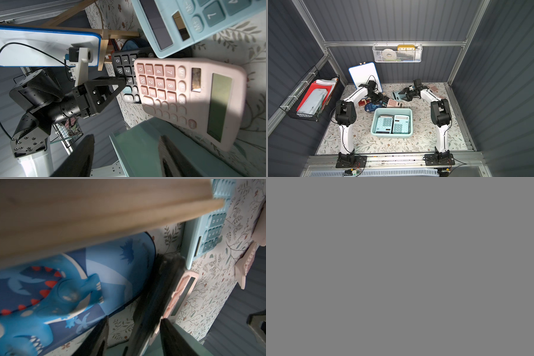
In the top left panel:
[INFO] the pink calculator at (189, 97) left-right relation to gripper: Right
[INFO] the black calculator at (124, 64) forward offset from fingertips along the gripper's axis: 14.9 cm
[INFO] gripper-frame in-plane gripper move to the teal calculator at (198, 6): 7.2 cm to the right, 9.6 cm up
